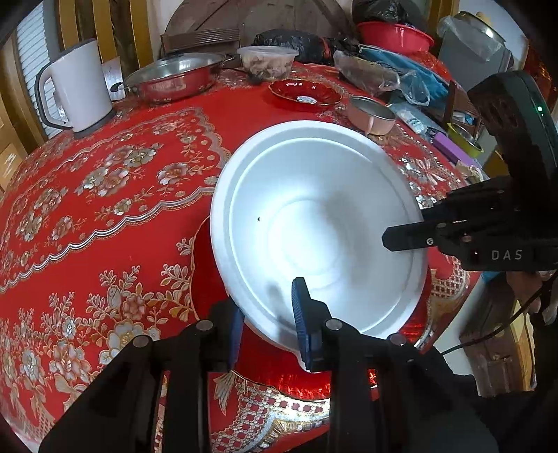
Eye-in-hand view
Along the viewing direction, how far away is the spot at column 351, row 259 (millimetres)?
165 mm
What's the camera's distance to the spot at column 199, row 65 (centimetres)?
45.7 cm
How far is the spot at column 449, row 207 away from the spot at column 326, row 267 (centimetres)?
11.4 cm
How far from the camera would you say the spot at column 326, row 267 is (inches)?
6.4 in
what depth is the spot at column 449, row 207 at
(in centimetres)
12.4 cm
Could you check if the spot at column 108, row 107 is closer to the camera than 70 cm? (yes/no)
yes
